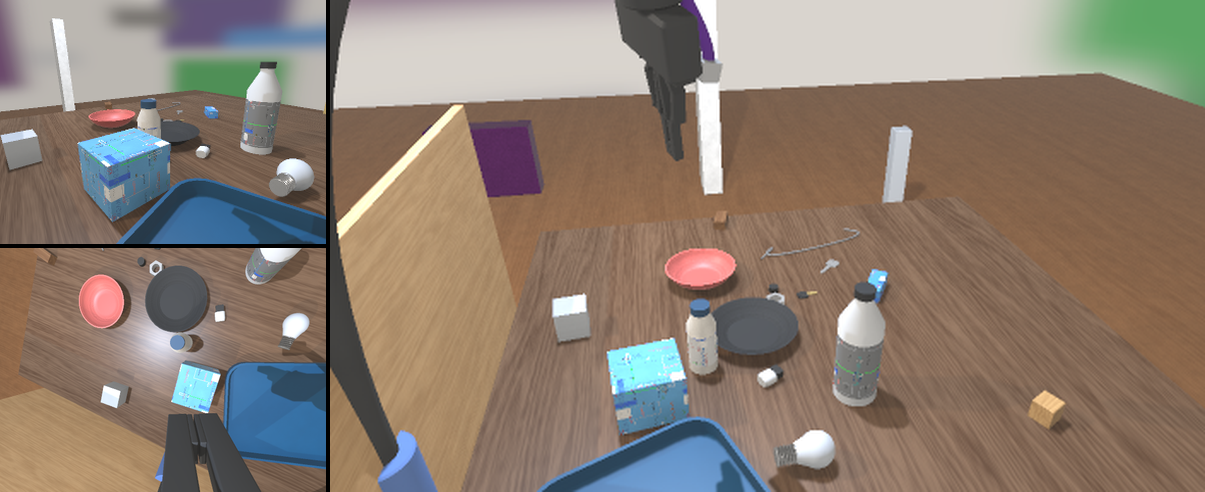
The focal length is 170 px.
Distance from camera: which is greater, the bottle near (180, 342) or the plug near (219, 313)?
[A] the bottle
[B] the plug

B

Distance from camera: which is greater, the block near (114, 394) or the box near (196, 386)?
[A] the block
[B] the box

A

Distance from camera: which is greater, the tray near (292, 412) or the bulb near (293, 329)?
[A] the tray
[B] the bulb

A

